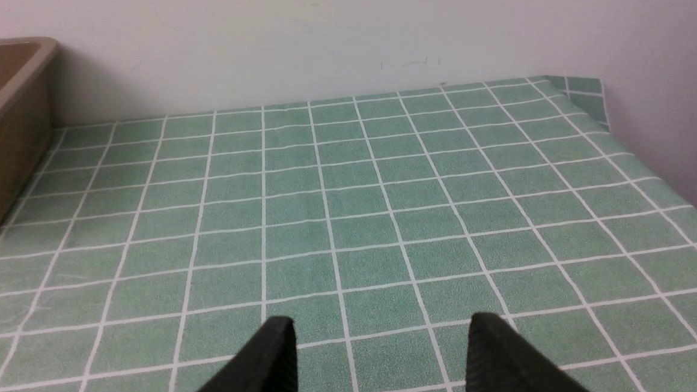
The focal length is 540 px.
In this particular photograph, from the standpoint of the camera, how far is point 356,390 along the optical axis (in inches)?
11.04

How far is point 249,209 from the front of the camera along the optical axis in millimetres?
423

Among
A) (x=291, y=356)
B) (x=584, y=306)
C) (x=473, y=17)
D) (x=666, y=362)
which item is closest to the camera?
(x=291, y=356)

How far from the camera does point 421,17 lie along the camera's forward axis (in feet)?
1.816

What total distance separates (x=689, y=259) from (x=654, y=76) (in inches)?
13.94

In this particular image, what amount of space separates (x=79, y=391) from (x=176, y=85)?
0.344 metres

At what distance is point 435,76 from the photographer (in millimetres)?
592

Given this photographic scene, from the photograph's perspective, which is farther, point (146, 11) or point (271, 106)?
point (271, 106)

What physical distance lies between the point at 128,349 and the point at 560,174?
342 millimetres

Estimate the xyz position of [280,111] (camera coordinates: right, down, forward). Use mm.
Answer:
(-70, -87, 565)

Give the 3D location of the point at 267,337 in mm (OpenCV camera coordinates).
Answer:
(-15, 27, 103)

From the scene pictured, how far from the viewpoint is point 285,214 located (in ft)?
1.362

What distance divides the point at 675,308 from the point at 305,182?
276 mm

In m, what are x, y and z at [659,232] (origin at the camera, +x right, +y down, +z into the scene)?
(0.218, 0.026, 0.378)

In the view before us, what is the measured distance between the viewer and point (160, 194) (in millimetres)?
448

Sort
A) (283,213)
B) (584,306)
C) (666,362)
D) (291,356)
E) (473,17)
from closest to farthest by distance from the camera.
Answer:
(291,356)
(666,362)
(584,306)
(283,213)
(473,17)

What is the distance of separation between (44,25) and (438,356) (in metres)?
0.458

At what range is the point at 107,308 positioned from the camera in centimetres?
34.1

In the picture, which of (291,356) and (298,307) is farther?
(298,307)

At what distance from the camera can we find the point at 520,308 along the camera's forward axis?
32.3 cm

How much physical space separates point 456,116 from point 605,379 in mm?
312

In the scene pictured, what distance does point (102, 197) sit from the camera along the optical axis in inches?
17.61

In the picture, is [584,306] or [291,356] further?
[584,306]
